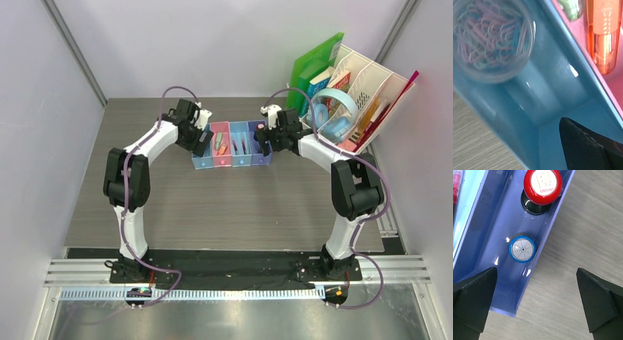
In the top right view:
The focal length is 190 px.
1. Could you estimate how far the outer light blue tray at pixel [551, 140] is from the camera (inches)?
7.2in, roughly.
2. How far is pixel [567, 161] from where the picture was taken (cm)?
Approximately 13.5cm.
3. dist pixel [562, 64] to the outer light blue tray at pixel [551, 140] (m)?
The distance is about 0.071m.
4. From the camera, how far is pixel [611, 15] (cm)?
Roughly 16.3cm from the viewpoint.
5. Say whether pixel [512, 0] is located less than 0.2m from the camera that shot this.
yep
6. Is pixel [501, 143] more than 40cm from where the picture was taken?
nope
